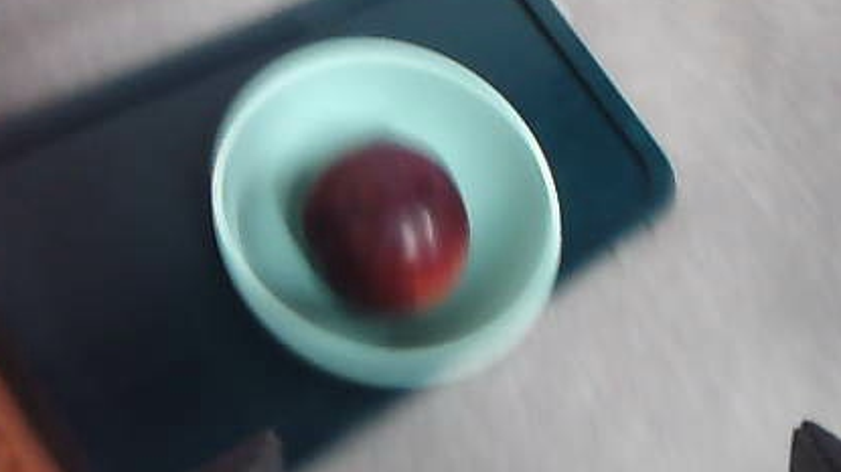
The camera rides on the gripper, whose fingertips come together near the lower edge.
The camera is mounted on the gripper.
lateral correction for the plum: left
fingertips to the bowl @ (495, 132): 0.247m
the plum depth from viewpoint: 0.323m
